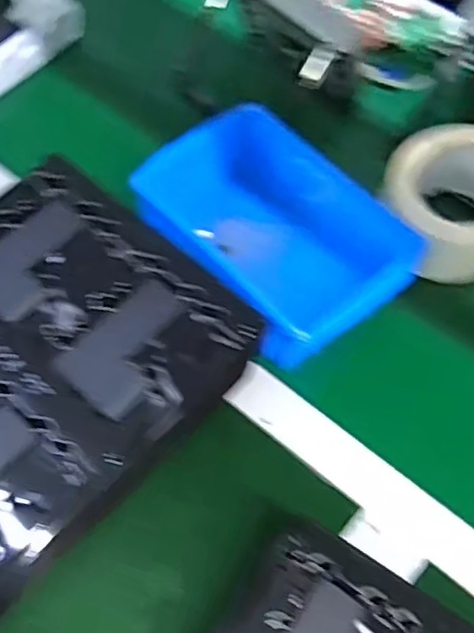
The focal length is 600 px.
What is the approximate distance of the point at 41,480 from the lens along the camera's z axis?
34.8 cm

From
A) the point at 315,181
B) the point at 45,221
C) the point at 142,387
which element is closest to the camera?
the point at 142,387

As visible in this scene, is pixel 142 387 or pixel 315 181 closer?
pixel 142 387

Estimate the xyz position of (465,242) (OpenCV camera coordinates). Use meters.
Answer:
(0.174, -0.049, 0.564)

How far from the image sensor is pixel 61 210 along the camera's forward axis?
450 millimetres

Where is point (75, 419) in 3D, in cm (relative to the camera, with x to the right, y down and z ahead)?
(-10.3, 6.5, 36.8)

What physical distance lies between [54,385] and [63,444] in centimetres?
4.0

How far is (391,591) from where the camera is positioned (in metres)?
0.381

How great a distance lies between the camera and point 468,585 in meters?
0.444

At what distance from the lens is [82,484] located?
34.9 cm

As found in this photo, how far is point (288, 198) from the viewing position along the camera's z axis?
55.5 centimetres

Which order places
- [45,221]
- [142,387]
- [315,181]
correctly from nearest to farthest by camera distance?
[142,387], [45,221], [315,181]

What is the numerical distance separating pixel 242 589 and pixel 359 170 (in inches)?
16.76

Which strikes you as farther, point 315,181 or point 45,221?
point 315,181

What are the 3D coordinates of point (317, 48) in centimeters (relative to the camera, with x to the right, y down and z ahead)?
(5.5, -21.2, 59.2)

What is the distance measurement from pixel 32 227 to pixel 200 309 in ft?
0.450

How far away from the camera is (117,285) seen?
42.2 centimetres

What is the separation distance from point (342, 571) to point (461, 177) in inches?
15.02

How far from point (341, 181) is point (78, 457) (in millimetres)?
321

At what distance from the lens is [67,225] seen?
17.59 inches

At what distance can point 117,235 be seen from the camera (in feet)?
1.474

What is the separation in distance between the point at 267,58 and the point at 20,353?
41.7 centimetres
